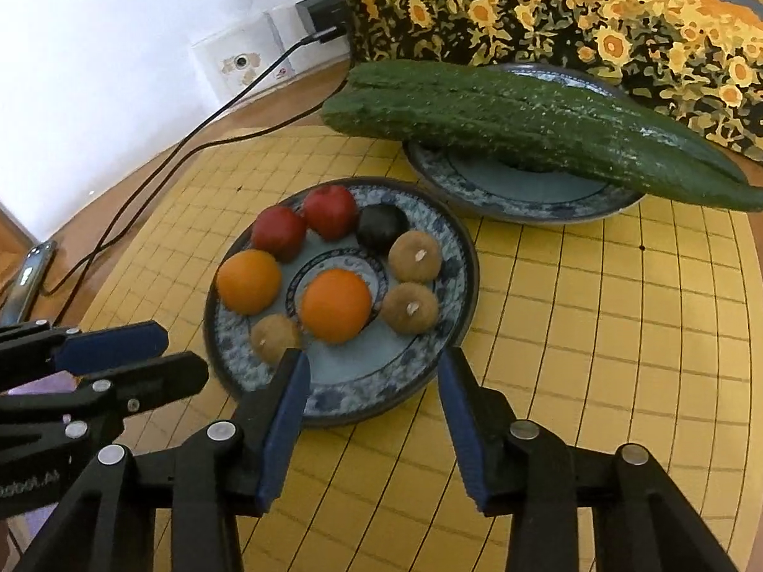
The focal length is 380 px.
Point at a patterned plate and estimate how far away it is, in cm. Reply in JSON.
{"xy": [362, 376], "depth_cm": 16.7}
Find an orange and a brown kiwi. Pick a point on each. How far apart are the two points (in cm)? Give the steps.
Orange: at (335, 309), depth ≈ 16.3 cm
Brown kiwi: at (411, 309), depth ≈ 15.9 cm
Gap in the image plane ≈ 3.2 cm
Depth gap = 16.3 − 15.9 = 0.4 cm
Total distance = √(gap in the image plane² + depth gap²) = √(3.2² + 0.4²) = 3.2 cm
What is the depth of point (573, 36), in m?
0.225
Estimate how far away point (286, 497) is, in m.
0.144
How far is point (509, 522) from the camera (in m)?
0.117
